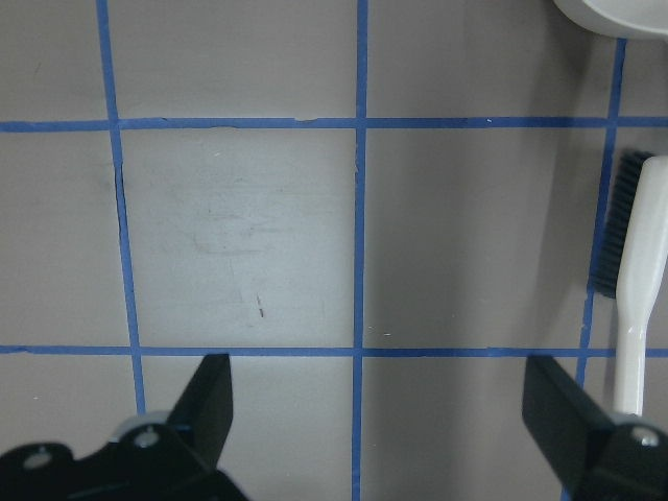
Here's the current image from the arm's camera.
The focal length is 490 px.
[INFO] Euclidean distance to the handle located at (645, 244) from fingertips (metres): 0.381
